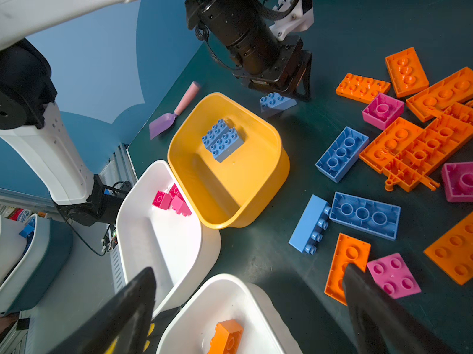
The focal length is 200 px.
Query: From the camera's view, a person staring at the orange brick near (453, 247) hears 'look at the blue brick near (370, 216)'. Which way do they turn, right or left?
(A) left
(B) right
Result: A
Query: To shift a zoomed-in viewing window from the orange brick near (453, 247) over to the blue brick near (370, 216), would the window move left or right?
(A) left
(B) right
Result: A
